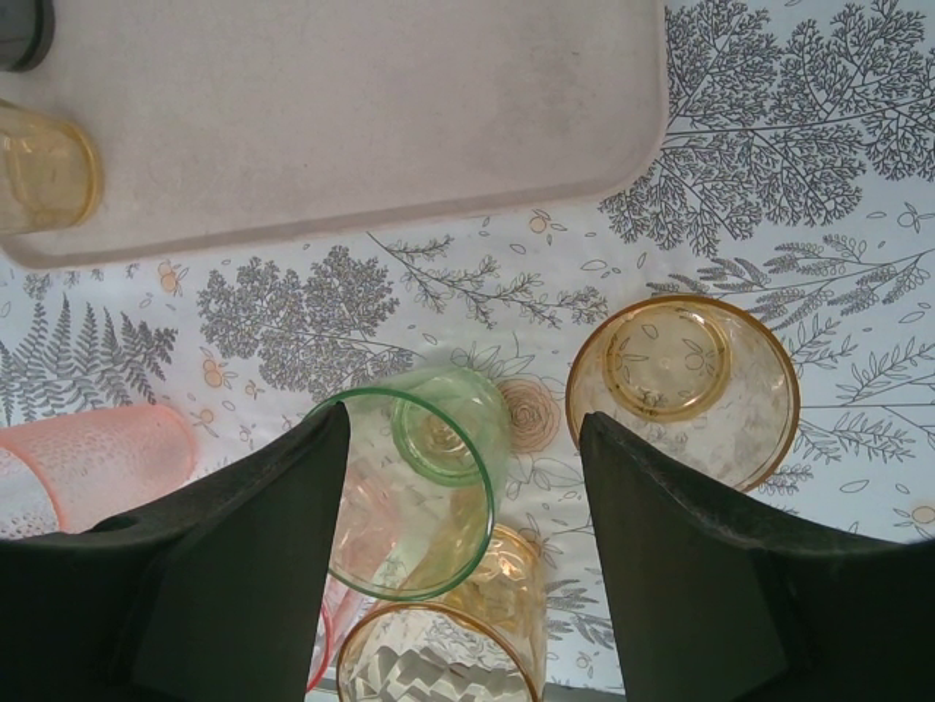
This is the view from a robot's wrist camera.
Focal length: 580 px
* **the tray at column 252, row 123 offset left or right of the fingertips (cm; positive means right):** -11.0
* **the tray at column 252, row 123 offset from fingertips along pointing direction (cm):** 19.2
